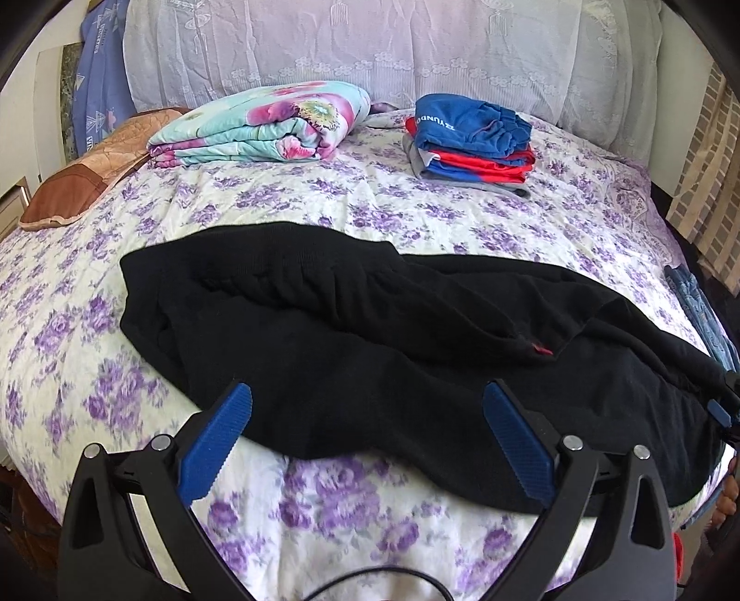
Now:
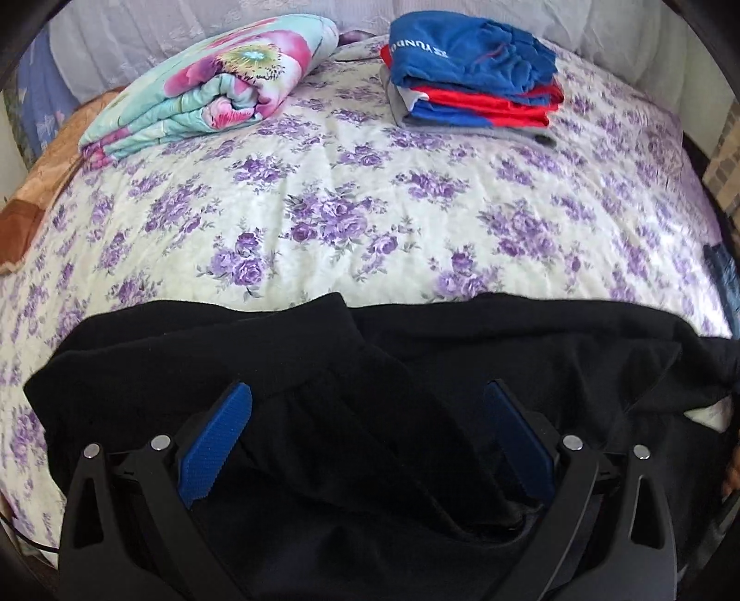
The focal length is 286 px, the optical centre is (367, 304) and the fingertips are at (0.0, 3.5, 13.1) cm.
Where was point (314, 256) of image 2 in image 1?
[370, 235]
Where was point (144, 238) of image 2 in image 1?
[237, 211]
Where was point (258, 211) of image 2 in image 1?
[330, 208]
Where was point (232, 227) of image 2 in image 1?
[315, 212]
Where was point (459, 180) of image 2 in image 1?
[457, 211]
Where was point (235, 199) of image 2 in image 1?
[314, 198]
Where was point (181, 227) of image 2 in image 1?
[273, 207]
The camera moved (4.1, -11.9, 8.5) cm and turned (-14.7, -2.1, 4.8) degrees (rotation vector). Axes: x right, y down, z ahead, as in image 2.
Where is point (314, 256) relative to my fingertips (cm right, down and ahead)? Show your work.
In image 1: (370, 235)
Lens distortion: small
With the camera's turn undone = (370, 235) rotated by (14.7, 2.1, -4.8) degrees = (372, 150)
Parallax in y = 150 - 256 = -106 px
Pixels from centre = 150 - 304 = -154 px
Depth = (focal length * move down - pixels from centre * move ahead) / parallax = (286 * (-11.9) - (-154) * 8.5) / (-106) = (-3403.4 - (-1309)) / (-106) = -2094.4 / (-106) = 19.8 cm
Right of the camera = (x - centre x) * depth / focal length = (314 - 367) * 19.8 / 286 = -3.7 cm
Down from the camera = (y - centre y) * depth / focal length = (256 - 304) * 19.8 / 286 = -3.3 cm
From the fingertips = (right, down, depth) - fingertips = (-3.7, -3.3, 19.8) - (0.0, 3.5, 13.1) = (-3.7, -6.8, 6.7) cm
Between the fingers? no
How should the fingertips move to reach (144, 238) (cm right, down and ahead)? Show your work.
In image 1: (237, 211)
Lens distortion: large, but it mostly cancels out here
With the camera's turn undone = (237, 211) rotated by (14.7, 2.1, -4.8) degrees = (223, 136)
Parallax in y = 136 - 238 = -102 px
Pixels from centre = 136 - 304 = -168 px
Depth = (focal length * move down - pixels from centre * move ahead) / parallax = (286 * (-11.9) - (-168) * 8.5) / (-102) = (-3403.4 - (-1428)) / (-102) = -1975.4 / (-102) = 19.4 cm
Right of the camera ~ -20.0 cm
Down from the camera ~ -5.9 cm
From the fingertips = (right, down, depth) - fingertips = (-20.0, -5.9, 19.4) - (0.0, 3.5, 13.1) = (-20.0, -9.4, 6.3) cm
Between the fingers? no
